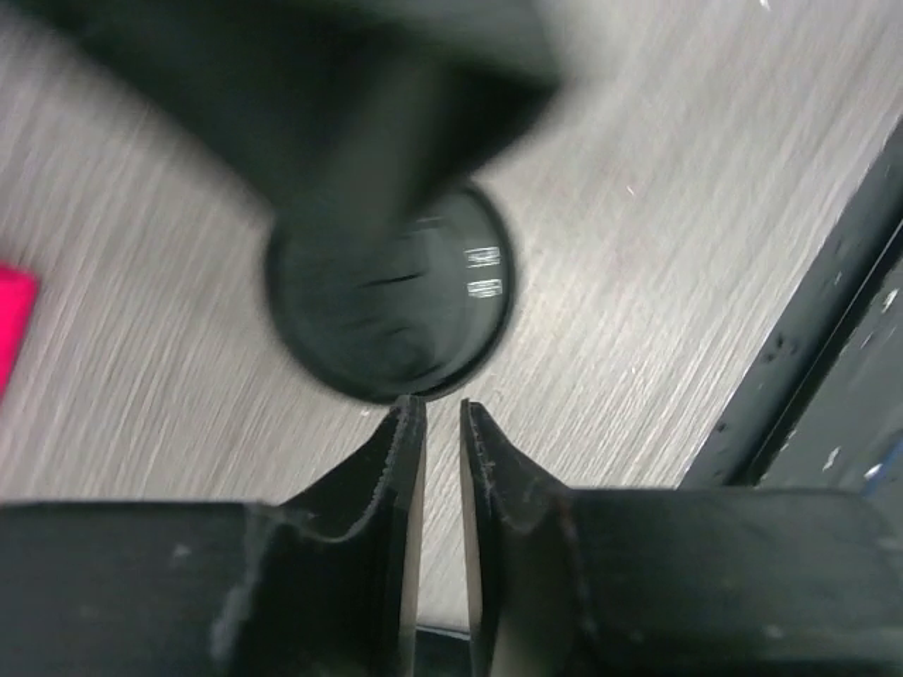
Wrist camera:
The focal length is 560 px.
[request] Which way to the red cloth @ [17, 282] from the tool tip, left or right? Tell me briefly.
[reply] Easy: left.
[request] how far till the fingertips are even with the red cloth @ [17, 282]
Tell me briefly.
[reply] 0.101 m from the fingertips.
